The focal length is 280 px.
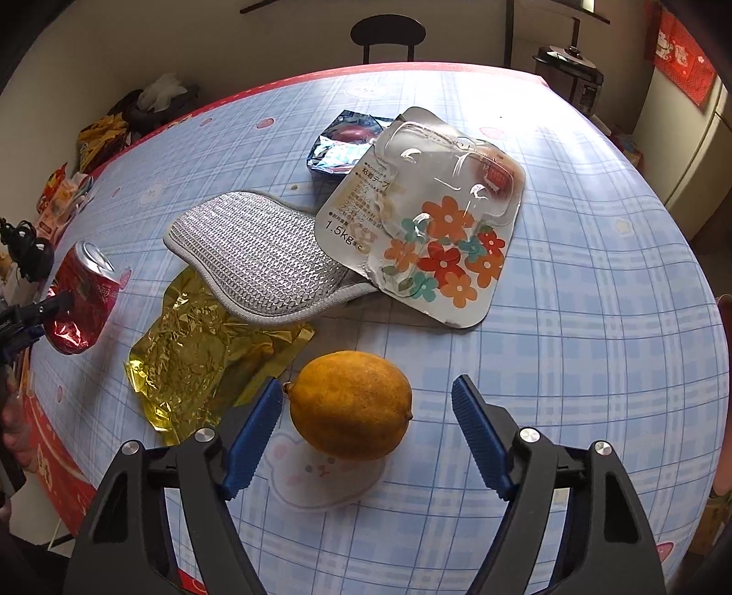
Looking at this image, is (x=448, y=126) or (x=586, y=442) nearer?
(x=586, y=442)

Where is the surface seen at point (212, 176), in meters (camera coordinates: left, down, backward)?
(0.171, -0.143, -0.259)

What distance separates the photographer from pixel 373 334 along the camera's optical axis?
0.15m

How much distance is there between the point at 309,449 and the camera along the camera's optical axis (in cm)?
13.4

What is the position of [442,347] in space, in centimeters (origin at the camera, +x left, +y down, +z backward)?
(-4.1, 2.3, -14.5)

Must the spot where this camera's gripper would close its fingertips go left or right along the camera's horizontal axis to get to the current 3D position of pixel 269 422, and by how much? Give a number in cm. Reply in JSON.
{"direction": "left", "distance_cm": 3.6}

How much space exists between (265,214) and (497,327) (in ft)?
0.54

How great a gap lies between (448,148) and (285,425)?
0.673 feet

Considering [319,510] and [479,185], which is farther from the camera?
[479,185]

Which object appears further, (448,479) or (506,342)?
(506,342)

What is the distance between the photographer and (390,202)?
0.16m

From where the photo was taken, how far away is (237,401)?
14.1cm

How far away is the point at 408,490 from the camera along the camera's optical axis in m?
0.12

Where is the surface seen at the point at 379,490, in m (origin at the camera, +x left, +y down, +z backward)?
(-0.007, 0.094, -0.120)

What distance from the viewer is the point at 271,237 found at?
0.16 metres

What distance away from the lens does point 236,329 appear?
15.0 cm

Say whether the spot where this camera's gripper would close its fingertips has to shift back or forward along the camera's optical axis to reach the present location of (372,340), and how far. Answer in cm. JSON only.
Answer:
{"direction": "forward", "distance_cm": 2.4}

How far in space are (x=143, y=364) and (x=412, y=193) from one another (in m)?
0.22

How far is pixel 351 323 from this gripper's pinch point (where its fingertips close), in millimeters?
40

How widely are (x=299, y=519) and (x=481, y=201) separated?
0.728ft

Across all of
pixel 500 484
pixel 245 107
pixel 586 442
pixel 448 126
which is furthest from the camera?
pixel 245 107

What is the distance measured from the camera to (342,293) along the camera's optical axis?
141 mm

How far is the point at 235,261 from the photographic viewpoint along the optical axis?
0.494 feet

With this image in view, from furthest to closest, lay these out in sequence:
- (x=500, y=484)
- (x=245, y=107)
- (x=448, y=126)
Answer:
(x=245, y=107) > (x=448, y=126) > (x=500, y=484)

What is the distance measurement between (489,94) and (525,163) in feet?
0.49

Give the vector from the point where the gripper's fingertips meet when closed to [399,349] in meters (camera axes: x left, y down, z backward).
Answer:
(-0.018, -0.012, -0.019)

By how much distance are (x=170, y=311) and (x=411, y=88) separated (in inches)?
13.97
